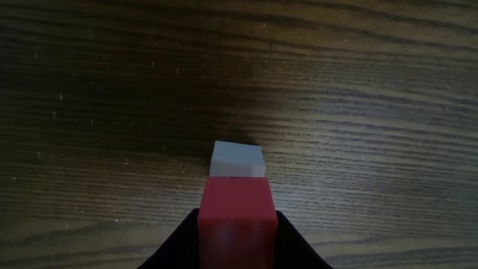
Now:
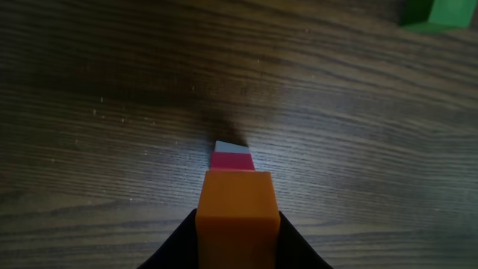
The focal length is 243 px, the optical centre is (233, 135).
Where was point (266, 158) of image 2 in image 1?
[285, 160]
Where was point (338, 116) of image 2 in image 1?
[384, 95]
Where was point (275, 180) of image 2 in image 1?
[299, 187]
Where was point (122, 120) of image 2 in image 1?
[91, 122]
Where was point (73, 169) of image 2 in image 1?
[41, 187]
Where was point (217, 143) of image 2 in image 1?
[217, 143]
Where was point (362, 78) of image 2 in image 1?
[420, 36]
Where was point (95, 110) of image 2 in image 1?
[55, 112]
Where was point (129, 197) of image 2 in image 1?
[114, 218]
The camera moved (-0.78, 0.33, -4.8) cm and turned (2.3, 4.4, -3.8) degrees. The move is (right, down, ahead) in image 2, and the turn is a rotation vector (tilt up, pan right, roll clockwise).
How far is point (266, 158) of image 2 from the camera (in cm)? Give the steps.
In image 1: (285, 160)
Lens distortion: small
Without the rotation = (285, 160) rotated by (-2.3, -4.4, 3.8) degrees = (264, 172)
Disparity in y = 172 - 158 = 14 px
Pixels from centre = 172 - 135 = 37 px
Depth = (focal length × move down - pixels from centre × move ahead) / disparity = (243 × 0.33 - 37 × (-4.8)) / 14 = (80.19 - (-177.6)) / 14 = 257.79 / 14 = 18.4 cm
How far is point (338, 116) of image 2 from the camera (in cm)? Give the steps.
In image 1: (384, 95)
Lens distortion: small
Without the rotation = (384, 95) rotated by (-2.3, -4.4, 3.8) degrees = (360, 115)
Disparity in x = 360 - 338 = 22 px
Pixels from centre = 360 - 233 = 127 px
Depth = (focal length × move right - pixels from centre × move ahead) / disparity = (243 × (-0.78) - 127 × (-4.8)) / 22 = (-189.54 - (-609.6)) / 22 = 420.06 / 22 = 19.1 cm
